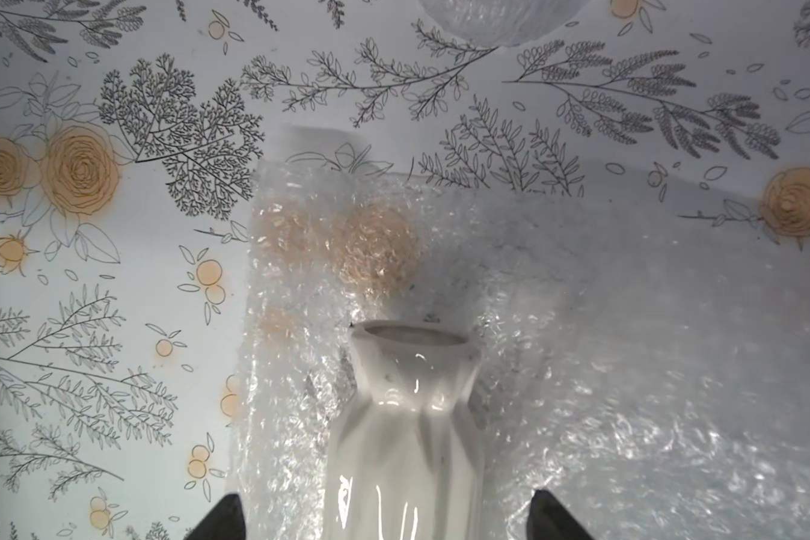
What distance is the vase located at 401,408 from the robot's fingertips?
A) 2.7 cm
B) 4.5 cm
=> B)
